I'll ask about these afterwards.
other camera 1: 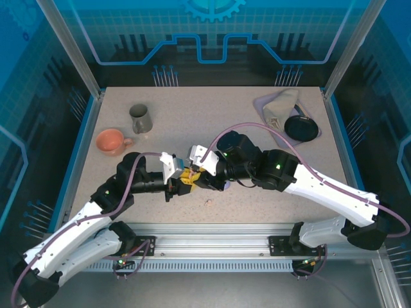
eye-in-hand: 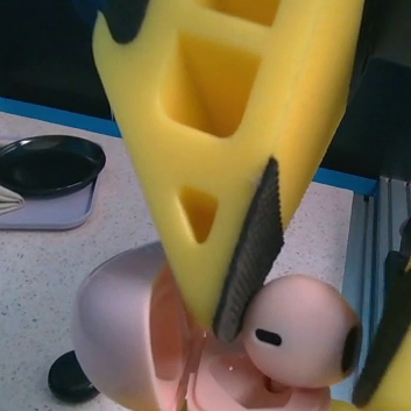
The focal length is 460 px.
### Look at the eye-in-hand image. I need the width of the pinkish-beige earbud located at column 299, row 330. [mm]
16 mm.

